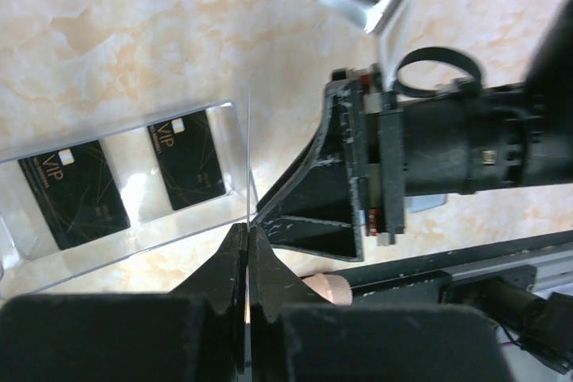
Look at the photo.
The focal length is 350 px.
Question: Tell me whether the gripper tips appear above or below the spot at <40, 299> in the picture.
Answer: above

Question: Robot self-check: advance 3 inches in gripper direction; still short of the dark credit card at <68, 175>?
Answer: yes

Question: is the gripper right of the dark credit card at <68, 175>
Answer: yes

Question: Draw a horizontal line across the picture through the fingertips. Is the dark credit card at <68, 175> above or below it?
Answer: above

